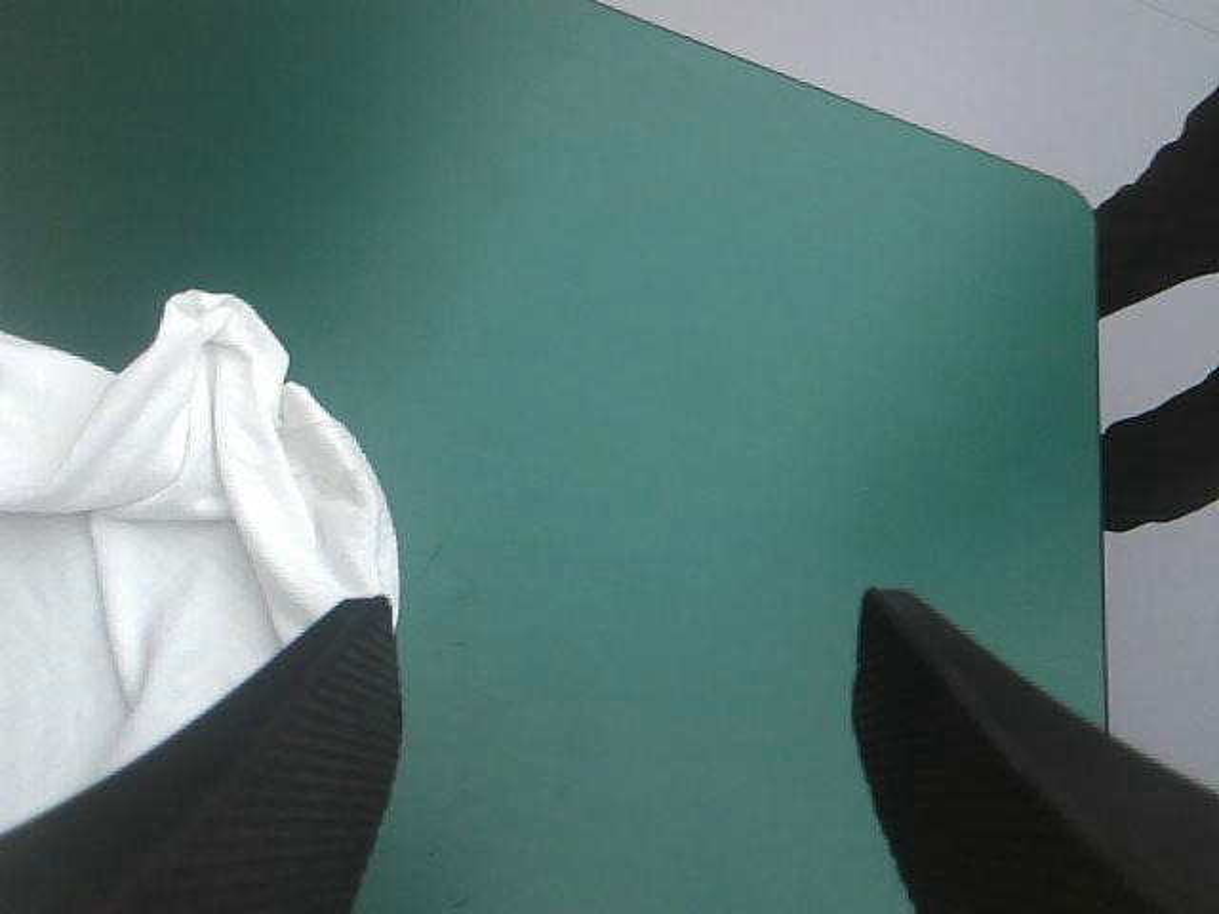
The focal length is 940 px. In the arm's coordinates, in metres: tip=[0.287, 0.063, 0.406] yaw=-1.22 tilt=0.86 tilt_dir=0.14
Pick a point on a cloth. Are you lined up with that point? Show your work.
Cloth: at (193, 513)
Spot straight below the gripper: (420, 827)
Error right in the picture ≈ -0.115 m
Error up in the picture ≈ 0.123 m
Picture right, in the arm's axes = (cos(yaw), sin(yaw)) = (cos(-1.22), sin(-1.22)) = (0.344, -0.939)
Picture up, in the arm's axes = (-sin(yaw), cos(yaw)) = (0.939, 0.344)
Move = error right × picture right + error up × picture up = -0.115 × (0.344, -0.939) + 0.123 × (0.939, 0.344) = (0.076, 0.150) m
Goal = tip + move = (0.287, 0.063) + (0.076, 0.150) = (0.363, 0.213) m
Length of the move = √(0.076² + 0.150²) = 0.168 m
Lined up (within 0.02 m)? 0.168 ≥ 0.02, so no
